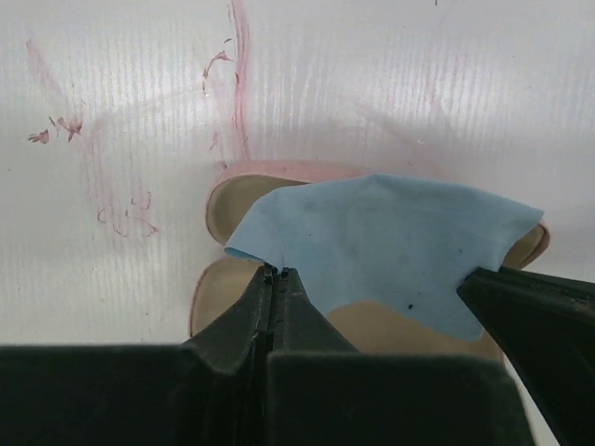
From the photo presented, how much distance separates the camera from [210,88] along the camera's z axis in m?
0.20

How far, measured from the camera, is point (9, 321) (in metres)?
0.21

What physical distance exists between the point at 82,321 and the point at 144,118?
0.11m

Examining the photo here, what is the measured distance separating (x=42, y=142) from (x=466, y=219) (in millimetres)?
191

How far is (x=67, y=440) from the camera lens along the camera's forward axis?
1.15 inches

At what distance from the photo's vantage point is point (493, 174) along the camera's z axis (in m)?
0.22

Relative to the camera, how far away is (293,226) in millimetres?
161

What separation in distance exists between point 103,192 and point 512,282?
184 mm

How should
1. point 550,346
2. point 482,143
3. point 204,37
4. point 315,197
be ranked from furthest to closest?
point 482,143 > point 204,37 > point 315,197 > point 550,346

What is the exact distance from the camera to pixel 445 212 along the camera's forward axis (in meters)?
0.16

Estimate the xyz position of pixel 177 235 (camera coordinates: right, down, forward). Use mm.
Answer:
(-61, 6, 209)

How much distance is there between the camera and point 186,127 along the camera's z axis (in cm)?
19.7

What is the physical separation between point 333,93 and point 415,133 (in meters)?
0.05

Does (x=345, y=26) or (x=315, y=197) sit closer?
(x=315, y=197)

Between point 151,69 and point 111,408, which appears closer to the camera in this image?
point 111,408

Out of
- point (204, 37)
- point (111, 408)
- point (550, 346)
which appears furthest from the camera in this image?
point (204, 37)

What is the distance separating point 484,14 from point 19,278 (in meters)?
0.27

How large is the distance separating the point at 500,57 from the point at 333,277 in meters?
0.14

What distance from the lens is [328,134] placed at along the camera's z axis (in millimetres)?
206

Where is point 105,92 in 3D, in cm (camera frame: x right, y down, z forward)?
(-9.0, -6.1, 19.0)

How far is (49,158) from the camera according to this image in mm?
193

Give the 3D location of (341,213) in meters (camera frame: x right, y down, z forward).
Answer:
(0.018, -0.004, 0.168)

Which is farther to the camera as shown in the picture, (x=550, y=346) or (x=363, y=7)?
(x=363, y=7)
